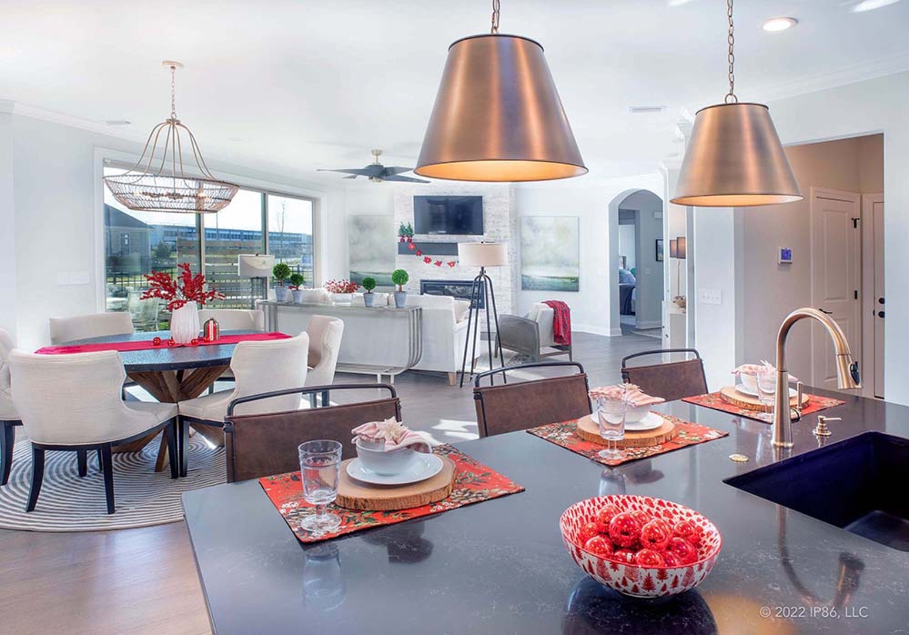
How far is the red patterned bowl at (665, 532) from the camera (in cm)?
83.8
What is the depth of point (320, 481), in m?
1.185
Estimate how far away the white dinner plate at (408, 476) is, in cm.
131.4
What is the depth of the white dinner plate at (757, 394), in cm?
204.9
